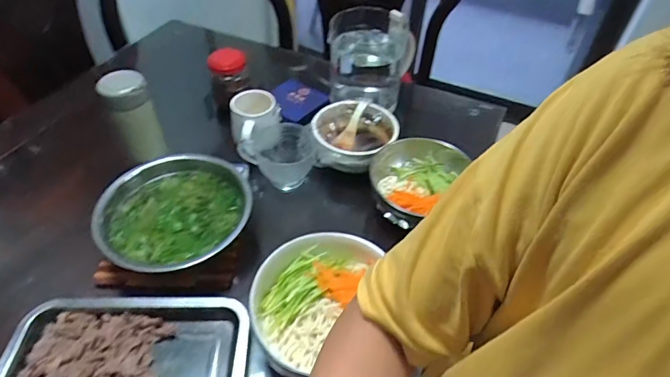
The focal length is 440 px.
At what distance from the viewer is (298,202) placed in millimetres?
858

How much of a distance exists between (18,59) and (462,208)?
1125mm

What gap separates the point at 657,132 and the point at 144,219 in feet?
2.14

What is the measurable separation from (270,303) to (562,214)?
1.376 ft

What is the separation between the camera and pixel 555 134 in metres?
0.23

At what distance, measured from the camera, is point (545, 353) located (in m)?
0.24

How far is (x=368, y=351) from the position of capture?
1.078 ft

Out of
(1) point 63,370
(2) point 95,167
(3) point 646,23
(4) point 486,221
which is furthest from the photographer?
(3) point 646,23

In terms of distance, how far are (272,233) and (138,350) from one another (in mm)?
351

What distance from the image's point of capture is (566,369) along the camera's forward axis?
228mm

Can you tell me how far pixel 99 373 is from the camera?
52.7 centimetres

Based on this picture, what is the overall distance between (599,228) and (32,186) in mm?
1288

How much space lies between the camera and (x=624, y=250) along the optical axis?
20.3cm

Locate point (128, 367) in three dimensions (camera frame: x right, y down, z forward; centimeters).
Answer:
(-25.5, 22.2, 54.4)

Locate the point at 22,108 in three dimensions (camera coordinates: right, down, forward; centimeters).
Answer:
(-75.0, -19.1, 105.6)

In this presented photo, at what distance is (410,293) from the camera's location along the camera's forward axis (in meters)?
0.31

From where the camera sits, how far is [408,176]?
746 mm

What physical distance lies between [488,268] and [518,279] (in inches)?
0.69

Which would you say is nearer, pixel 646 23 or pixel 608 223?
pixel 608 223

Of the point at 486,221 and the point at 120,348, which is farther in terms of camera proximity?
the point at 120,348

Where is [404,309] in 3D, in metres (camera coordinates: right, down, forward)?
(0.050, 0.087, 0.317)

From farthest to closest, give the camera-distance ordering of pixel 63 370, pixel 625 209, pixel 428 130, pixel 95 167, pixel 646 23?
pixel 646 23, pixel 95 167, pixel 428 130, pixel 63 370, pixel 625 209

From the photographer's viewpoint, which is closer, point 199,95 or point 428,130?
point 428,130
